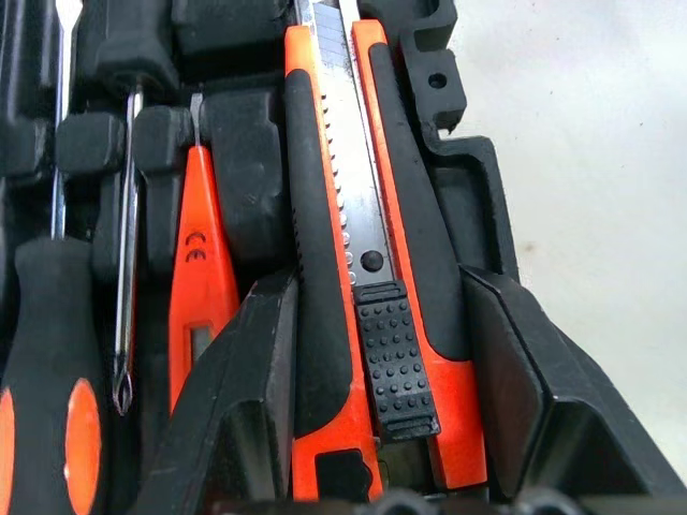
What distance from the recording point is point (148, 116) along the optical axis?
0.112 meters

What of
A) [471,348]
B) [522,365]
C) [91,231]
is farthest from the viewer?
[91,231]

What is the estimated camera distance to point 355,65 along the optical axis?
11.5 centimetres

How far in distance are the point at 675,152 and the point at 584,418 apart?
0.360ft

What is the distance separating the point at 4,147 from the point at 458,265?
0.121 meters

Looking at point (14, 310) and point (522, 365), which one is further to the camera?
point (14, 310)

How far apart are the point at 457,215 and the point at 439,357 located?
0.113 ft

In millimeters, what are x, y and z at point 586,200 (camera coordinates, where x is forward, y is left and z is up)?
(124, -72, 18)

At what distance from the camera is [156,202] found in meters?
0.108

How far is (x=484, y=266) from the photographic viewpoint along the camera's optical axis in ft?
0.320

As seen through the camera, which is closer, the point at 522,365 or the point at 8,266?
the point at 522,365

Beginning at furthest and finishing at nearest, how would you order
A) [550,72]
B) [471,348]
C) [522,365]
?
[550,72], [471,348], [522,365]

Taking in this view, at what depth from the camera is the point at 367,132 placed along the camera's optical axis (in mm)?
110

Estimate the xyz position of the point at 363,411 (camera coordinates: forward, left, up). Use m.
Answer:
(0.086, -0.004, -0.031)

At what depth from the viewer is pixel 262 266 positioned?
0.338 feet

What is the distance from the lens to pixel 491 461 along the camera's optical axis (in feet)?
0.273

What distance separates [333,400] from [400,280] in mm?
30

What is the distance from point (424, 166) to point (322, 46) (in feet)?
0.152

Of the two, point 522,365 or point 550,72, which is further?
point 550,72

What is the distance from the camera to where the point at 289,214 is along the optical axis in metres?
0.100

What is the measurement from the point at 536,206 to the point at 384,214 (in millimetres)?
52

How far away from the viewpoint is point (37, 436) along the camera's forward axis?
3.53 inches

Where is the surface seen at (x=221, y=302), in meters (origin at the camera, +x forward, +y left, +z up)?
(0.093, 0.027, -0.009)
